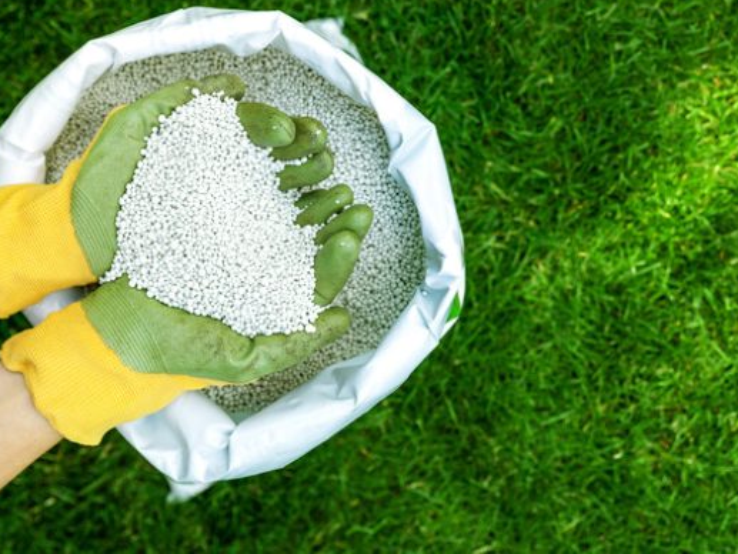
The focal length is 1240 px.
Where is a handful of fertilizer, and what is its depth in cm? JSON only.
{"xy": [236, 219], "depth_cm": 70.4}
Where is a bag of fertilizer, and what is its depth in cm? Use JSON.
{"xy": [366, 162], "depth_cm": 76.6}
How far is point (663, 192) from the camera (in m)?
0.843
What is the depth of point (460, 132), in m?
0.840
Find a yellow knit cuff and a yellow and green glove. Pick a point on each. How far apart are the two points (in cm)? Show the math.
Yellow knit cuff: at (86, 377), depth ≈ 68.0 cm
Yellow and green glove: at (170, 341), depth ≈ 68.3 cm
Gap in the image plane ≈ 5.0 cm
Depth gap = 68.3 - 68.0 = 0.3 cm
Distance = sqrt(gap in the image plane^2 + depth gap^2) = sqrt(5.0^2 + 0.3^2) = 5.0 cm
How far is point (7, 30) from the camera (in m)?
0.845
